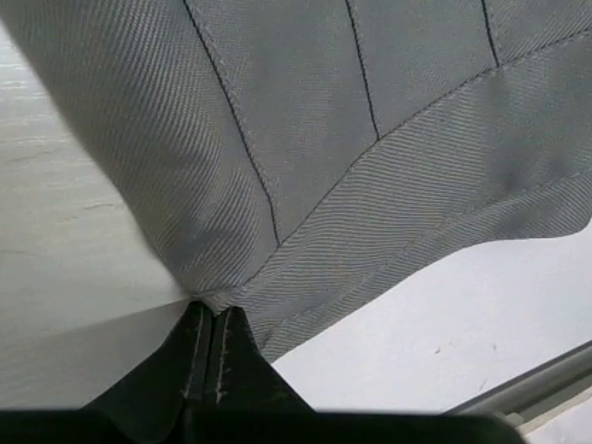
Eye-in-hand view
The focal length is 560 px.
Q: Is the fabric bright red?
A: No, the fabric is grey.
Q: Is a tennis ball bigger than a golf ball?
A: Yes, a tennis ball is bigger than a golf ball.
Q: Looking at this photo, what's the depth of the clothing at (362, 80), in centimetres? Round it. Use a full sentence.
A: The clothing at (362, 80) lies at roughly 16 cm from the camera.
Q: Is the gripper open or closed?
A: The gripper is closed, with its fingertips together at the fabric's corner.
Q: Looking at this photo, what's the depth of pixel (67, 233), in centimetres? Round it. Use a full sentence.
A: As far as I can tell, pixel (67, 233) is 12 cm from the camera.
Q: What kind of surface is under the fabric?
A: A white, flat surface.
